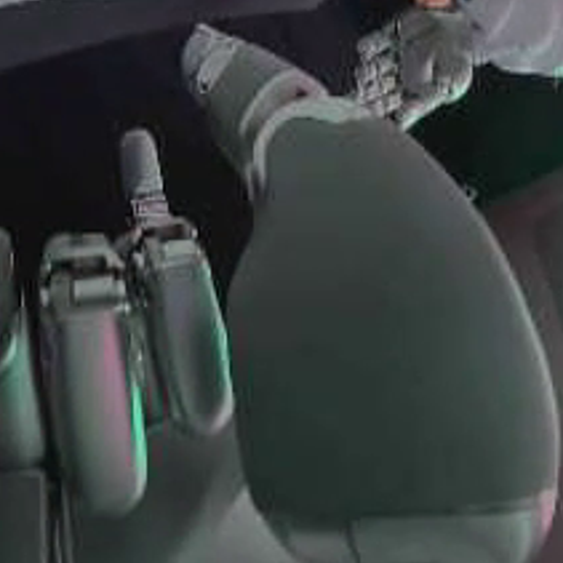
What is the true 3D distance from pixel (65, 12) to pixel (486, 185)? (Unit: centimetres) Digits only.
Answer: 323.5
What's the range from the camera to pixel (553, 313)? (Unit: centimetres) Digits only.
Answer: 179.0
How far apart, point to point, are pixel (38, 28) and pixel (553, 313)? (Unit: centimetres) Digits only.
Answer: 239.4
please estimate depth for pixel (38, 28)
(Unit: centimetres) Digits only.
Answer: 16.4
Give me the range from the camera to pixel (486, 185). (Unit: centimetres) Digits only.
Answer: 275.5
